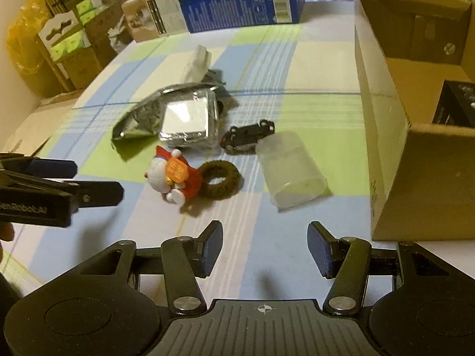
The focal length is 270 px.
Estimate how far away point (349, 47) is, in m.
0.446
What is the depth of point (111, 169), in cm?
33.7
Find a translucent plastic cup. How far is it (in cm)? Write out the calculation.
Pixel: (295, 181)
Endpoints: (264, 176), (313, 160)
Apparent span = √((313 − 264)² + (176 − 160)²) = 52 px
Real span ≈ 5.0 cm
Distance from the camera = focal length × real span ÷ apparent span = 270 × 5.0 ÷ 52 = 26.0 cm
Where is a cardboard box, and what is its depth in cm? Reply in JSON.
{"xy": [442, 181], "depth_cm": 13.8}
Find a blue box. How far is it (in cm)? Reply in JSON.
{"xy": [271, 6], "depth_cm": 52.4}
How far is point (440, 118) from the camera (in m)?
0.238
